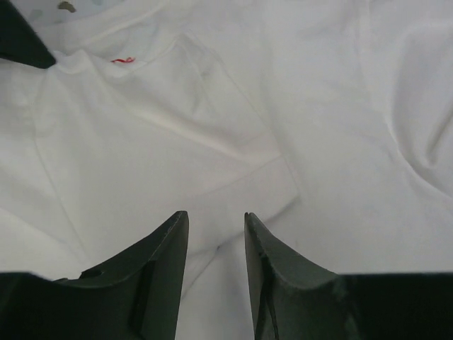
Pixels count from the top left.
Does the TCP fall short of the white fabric at pixel 299,113 after 7 cm along its heading? Yes
In which direction and by how much should the end effector translate sideways to align with the white fabric at pixel 299,113? Round it. Reply in plain English. The off-center distance of the white fabric at pixel 299,113 from the gripper centerline is 7 cm to the right.
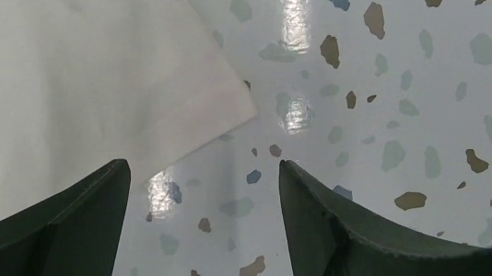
Does the TCP fall short of the white fabric at pixel 71,61 after 4 cm along its heading? Yes
In which direction and by how much should the end effector translate sideways to align with the white fabric at pixel 71,61? Round it. Reply in plain English. The off-center distance of the white fabric at pixel 71,61 from the gripper centerline is 8 cm to the left.
